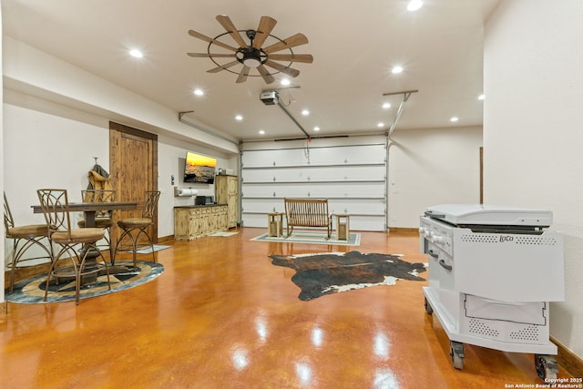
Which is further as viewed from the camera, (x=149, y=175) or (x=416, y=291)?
(x=149, y=175)

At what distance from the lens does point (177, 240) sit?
18.9 feet

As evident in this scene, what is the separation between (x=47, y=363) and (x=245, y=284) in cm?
171

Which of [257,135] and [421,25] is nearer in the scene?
[421,25]

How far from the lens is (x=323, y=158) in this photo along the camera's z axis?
7773 millimetres

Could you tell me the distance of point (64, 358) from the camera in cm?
160

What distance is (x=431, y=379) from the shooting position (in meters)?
1.40

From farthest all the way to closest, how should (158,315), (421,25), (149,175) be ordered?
(149,175) > (421,25) > (158,315)

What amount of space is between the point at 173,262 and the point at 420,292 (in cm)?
355

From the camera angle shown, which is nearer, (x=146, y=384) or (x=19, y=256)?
(x=146, y=384)

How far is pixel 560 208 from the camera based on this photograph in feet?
5.01

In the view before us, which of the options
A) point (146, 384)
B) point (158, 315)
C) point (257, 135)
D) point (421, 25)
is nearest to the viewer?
point (146, 384)

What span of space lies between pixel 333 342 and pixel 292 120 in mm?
5417

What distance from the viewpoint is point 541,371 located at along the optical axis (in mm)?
1396

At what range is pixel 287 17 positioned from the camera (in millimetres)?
2533

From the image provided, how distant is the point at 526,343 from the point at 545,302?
0.26 metres

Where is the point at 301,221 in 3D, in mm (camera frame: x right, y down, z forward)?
(239, 683, 5941)

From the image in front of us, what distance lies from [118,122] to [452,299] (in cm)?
575

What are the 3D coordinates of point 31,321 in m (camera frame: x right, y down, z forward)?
(-2.27, 1.11, 2.08)

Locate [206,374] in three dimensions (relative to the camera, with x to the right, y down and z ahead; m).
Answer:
(-0.51, 1.09, 1.44)

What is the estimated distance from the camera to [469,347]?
5.68 ft

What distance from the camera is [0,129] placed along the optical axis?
7.04ft

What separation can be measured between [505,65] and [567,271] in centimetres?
174
